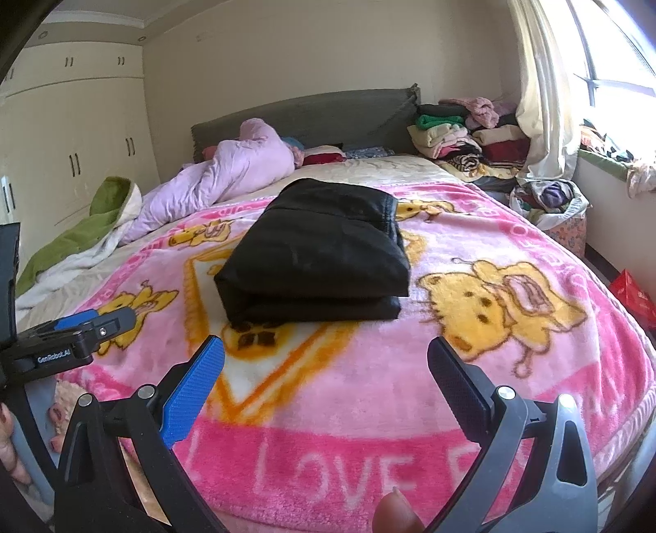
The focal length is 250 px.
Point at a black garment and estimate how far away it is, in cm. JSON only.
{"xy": [324, 254], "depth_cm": 25.8}
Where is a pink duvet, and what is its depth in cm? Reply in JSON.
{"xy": [244, 165], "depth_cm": 103.9}
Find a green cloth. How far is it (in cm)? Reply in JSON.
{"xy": [424, 123], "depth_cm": 143.1}
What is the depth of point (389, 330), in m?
0.249
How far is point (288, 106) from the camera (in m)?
1.837
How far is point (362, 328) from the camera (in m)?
0.258
